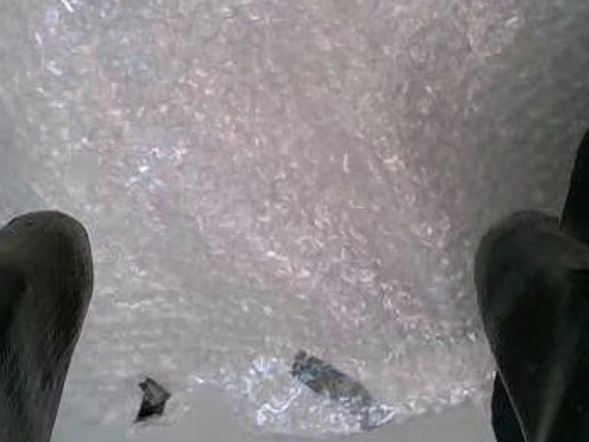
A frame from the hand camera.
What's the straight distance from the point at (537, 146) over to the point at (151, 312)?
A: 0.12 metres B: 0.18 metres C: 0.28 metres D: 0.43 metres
B
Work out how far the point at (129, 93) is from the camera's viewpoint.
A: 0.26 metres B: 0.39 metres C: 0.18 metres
A
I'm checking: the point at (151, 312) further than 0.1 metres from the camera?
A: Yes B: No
A
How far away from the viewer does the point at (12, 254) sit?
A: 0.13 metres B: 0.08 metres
B
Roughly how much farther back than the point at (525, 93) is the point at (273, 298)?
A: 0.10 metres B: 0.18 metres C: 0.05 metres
C
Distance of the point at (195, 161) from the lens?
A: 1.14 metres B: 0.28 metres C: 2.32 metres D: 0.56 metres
B
